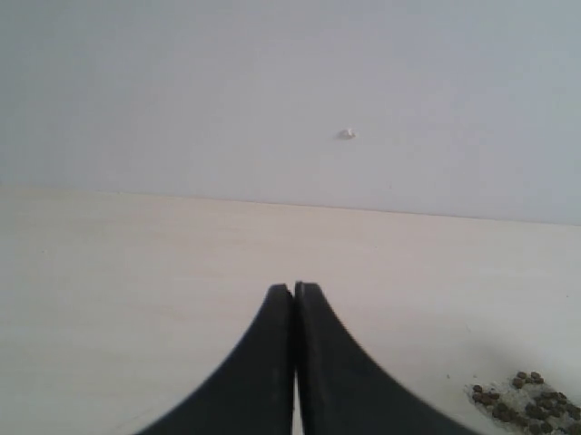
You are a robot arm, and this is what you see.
**What depth does the camera see the spot at pixel [304, 129] at? Tell me briefly.**
Around 65.0 cm.

**The spot at pixel [515, 320] — depth? Tell me briefly.**
Estimated at 47.2 cm.

**What's the distance to the spot at pixel [339, 173] from the camera position? Tell me briefly.**
Looks like 68.1 cm.

**what depth is the spot at pixel [408, 324] at
Tell me briefly.**
About 44.8 cm.

